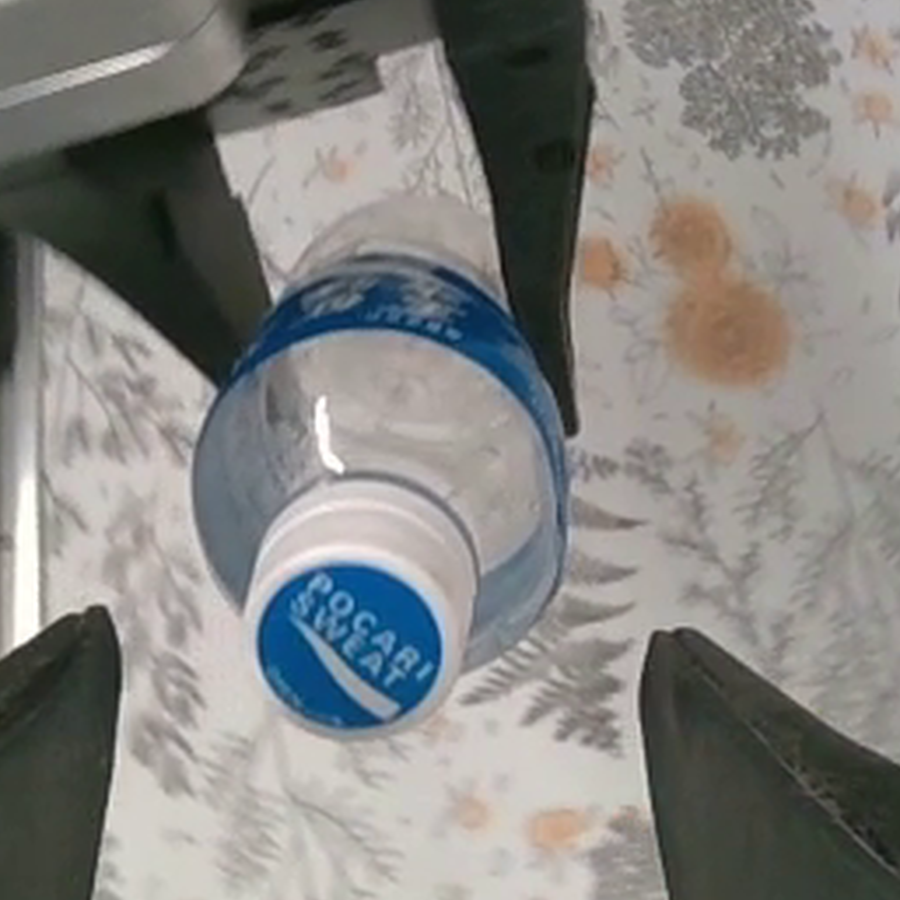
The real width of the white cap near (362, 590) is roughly 1 inch.
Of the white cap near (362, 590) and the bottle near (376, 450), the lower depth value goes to the white cap.
